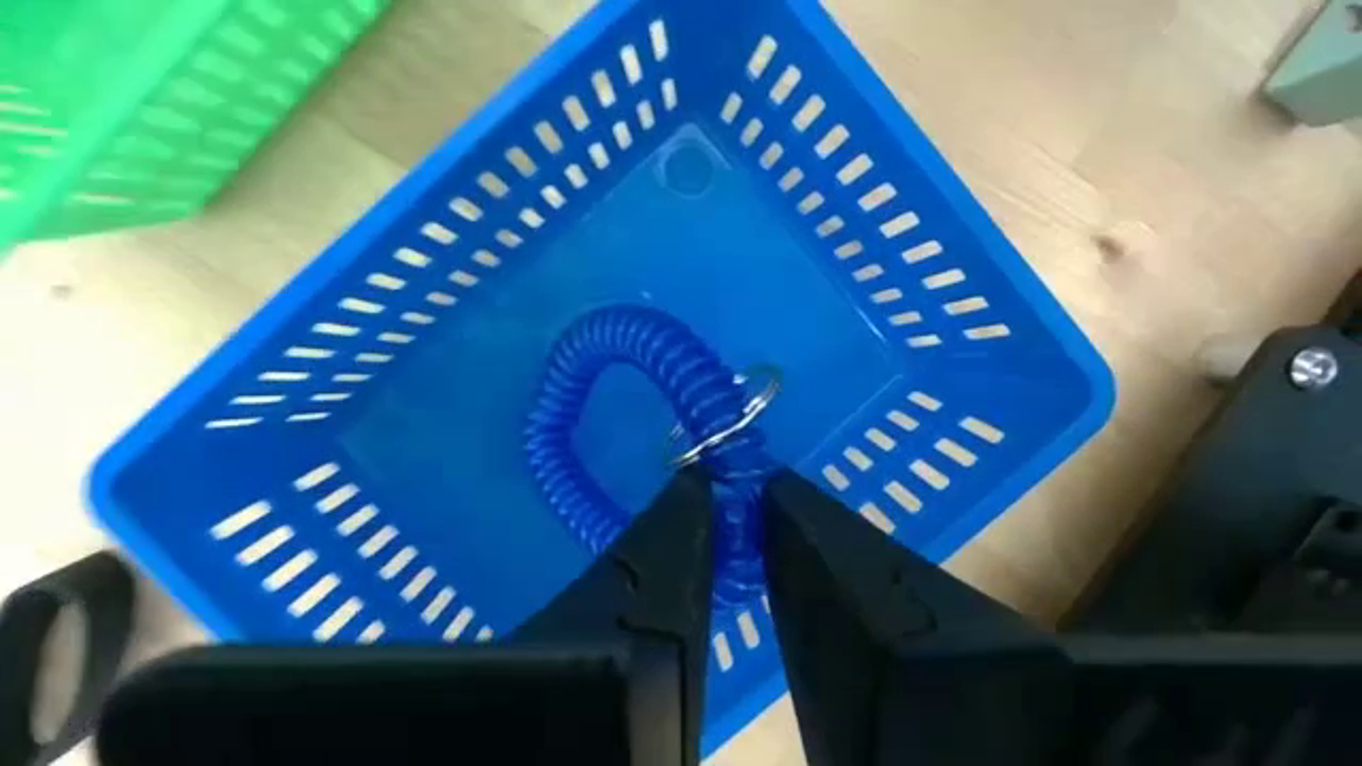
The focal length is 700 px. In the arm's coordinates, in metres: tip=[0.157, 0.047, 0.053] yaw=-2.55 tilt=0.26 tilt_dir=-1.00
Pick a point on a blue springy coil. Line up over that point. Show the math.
Blue springy coil: at (637, 415)
Spot straight below the gripper: (744, 497)
Gap right in the image ≈ -0.021 m
Gap up in the image ≈ 0.002 m
Image right, in the arm's axes = (cos(yaw), sin(yaw)) = (cos(-2.55), sin(-2.55)) = (-0.830, -0.558)
Image up, in the arm's axes = (-sin(yaw), cos(yaw)) = (0.558, -0.830)
Move = gap right × image right + gap up × image up = -0.021 × (-0.830, -0.558) + 0.002 × (0.558, -0.830) = (0.019, 0.010) m
Target = tip + move = (0.157, 0.047) + (0.019, 0.010) = (0.176, 0.057) m
Distance to move = √(0.019² + 0.010²) = 0.021 m
Lined up to begin with (within 0.02 m)? 0.021 ≥ 0.02, so no
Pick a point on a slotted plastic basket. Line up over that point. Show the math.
Slotted plastic basket: at (299, 426)
Spot straight below the gripper: (744, 497)
Gap right in the image ≈ -0.098 m
Gap up in the image ≈ 0.002 m
Image right, in the arm's axes = (cos(yaw), sin(yaw)) = (cos(-2.55), sin(-2.55)) = (-0.830, -0.558)
Image up, in the arm's axes = (-sin(yaw), cos(yaw)) = (0.558, -0.830)
Move = gap right × image right + gap up × image up = -0.098 × (-0.830, -0.558) + 0.002 × (0.558, -0.830) = (0.082, 0.053) m
Target = tip + move = (0.157, 0.047) + (0.082, 0.053) = (0.239, 0.100) m
Distance to move = √(0.082² + 0.053²) = 0.098 m
Lined up to begin with (within 0.02 m)? 0.098 ≥ 0.02, so no
